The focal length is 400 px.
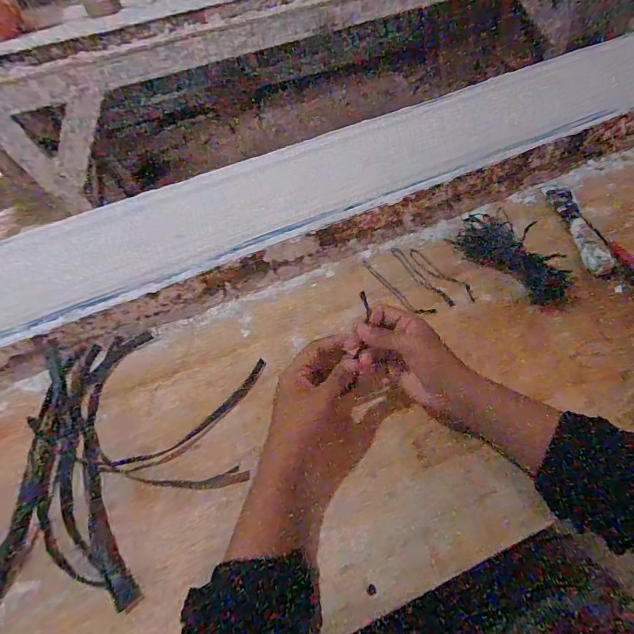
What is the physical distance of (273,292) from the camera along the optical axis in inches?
21.79

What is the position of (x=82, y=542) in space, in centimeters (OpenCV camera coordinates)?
(-20.5, 20.0, 42.1)

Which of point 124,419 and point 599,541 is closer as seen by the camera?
point 599,541

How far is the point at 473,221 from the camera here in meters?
0.499

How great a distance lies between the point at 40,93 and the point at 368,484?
1338mm

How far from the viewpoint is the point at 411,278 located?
1.672 ft

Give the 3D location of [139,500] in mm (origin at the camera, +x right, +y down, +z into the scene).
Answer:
(-163, 172, 433)

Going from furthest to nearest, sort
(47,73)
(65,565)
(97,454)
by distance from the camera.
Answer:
(47,73), (97,454), (65,565)

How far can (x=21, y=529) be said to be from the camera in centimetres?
44.2

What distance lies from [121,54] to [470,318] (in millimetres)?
1242

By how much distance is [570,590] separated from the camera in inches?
12.39

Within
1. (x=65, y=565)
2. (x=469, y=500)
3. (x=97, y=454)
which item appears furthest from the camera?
(x=97, y=454)

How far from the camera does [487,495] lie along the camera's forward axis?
1.214 ft

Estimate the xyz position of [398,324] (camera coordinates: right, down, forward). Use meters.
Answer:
(0.083, 0.006, 0.390)

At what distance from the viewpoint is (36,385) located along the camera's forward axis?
1.856ft

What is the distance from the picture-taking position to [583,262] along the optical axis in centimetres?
45.5

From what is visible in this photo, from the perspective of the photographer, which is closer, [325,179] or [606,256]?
[606,256]

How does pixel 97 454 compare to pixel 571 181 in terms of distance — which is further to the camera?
pixel 571 181

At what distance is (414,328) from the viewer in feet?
1.271

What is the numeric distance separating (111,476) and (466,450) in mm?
353

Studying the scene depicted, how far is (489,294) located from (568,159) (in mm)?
289

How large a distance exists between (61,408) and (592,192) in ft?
2.448

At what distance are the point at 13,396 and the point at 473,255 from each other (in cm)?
59.5
